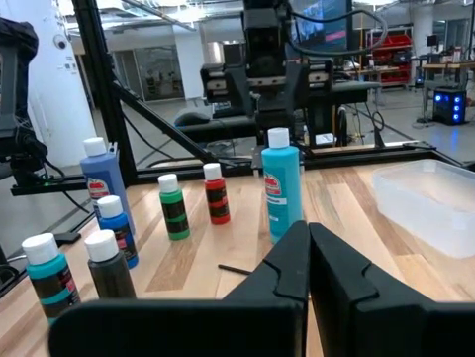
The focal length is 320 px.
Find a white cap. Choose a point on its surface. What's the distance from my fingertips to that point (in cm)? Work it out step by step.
Where the fingertips would meet: pixel (308, 234), depth ~ 10.9 cm
White cap: pixel (39, 246), depth ~ 31.6 cm
Ahead = object depth - fingertip depth = 31.6 - 10.9 = 20.7 cm
Right of the fingertips ~ -24.8 cm
Down from the fingertips ~ 4.8 cm
Total distance = sqrt(ahead**2 + right**2 + down**2) = sqrt(20.7**2 + (-24.8)**2 + 4.8**2) = 32.7 cm
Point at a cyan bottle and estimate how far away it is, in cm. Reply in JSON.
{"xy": [47, 268], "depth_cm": 32.2}
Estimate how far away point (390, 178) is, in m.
0.552
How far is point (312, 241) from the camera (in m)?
0.089
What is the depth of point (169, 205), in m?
0.484
